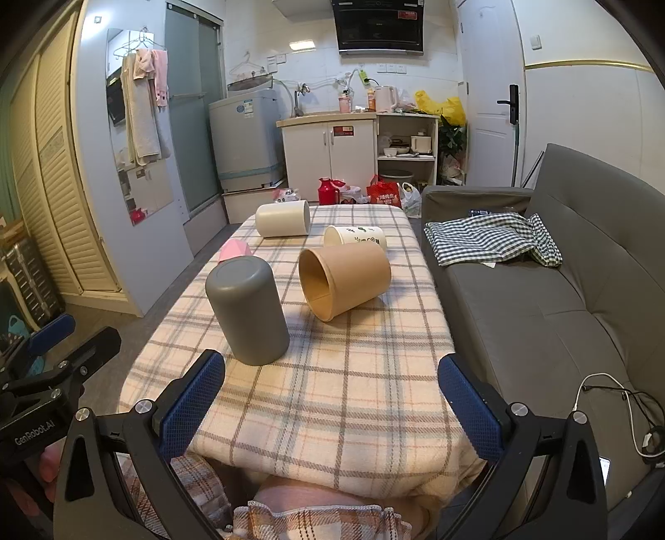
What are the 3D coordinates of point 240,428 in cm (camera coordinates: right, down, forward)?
(-8.4, 13.6, 19.3)

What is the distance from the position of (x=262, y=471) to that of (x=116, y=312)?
62.96 inches

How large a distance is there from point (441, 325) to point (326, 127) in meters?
1.808

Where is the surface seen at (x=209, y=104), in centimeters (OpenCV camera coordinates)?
(-95.4, -134.4, 147.2)

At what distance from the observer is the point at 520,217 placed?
81.5cm

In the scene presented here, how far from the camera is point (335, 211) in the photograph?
615 mm

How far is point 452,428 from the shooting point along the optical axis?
0.179 meters

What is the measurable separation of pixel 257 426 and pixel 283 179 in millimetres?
2084

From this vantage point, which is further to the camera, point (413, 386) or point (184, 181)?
point (184, 181)

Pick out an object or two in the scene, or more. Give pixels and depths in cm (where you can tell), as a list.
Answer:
- brown paper cup (344, 281): 26.9 cm
- printed white paper cup (356, 237)

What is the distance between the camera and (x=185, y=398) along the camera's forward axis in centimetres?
7.0

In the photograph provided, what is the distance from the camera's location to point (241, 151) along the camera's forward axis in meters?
1.692

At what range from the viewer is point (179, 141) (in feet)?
4.364

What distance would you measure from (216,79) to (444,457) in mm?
2613

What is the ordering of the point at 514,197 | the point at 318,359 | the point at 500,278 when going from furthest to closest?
the point at 514,197
the point at 500,278
the point at 318,359

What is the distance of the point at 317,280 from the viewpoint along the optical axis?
34.0cm

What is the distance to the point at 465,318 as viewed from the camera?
1.953 feet

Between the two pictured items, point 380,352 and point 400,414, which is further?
point 380,352
